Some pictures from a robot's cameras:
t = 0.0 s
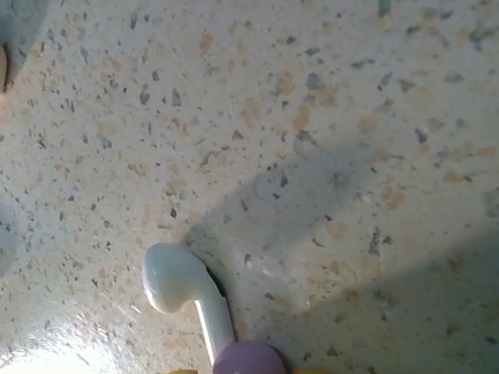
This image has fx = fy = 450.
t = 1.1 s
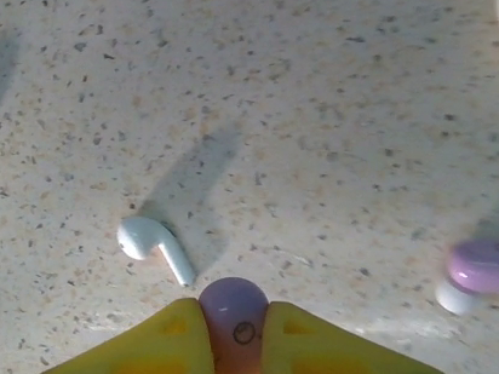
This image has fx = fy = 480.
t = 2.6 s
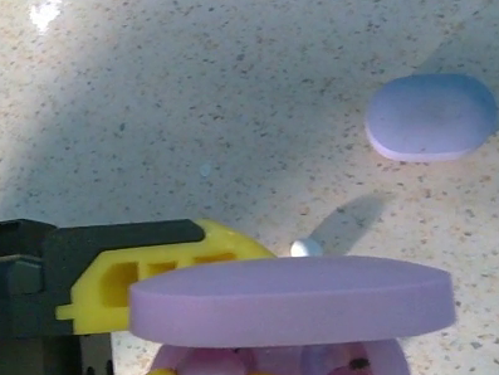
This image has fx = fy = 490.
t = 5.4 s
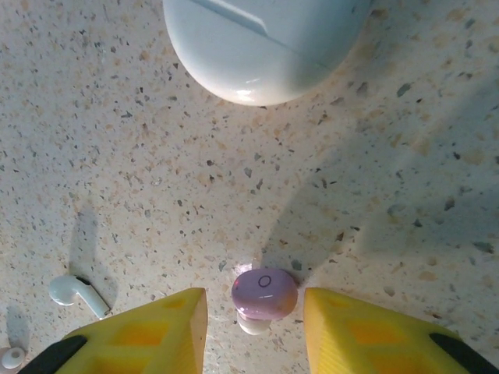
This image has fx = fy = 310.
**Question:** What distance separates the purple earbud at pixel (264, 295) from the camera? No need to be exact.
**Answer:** Roughly 9 centimeters from the viewpoint.

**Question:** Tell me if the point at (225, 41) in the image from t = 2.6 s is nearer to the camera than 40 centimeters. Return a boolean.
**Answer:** true

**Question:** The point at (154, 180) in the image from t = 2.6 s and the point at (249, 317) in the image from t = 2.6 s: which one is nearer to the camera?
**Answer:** It looks like the point at (249, 317) in the image from t = 2.6 s is nearer.

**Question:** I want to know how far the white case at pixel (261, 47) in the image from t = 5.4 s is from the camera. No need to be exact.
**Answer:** Looks like 6 centimeters.

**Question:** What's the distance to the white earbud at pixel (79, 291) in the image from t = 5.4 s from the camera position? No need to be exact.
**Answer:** Estimated at 15 centimeters.

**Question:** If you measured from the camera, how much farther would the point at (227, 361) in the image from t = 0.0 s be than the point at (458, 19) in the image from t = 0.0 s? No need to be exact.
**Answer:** The gap is 2 centimeters.

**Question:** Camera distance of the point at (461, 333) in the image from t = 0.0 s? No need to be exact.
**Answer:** The point at (461, 333) in the image from t = 0.0 s sits about 7 centimeters away.

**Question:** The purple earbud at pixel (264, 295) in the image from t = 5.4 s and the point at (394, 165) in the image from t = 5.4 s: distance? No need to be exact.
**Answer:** About 5 centimeters.

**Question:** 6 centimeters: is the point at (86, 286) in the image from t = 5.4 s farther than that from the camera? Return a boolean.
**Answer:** true

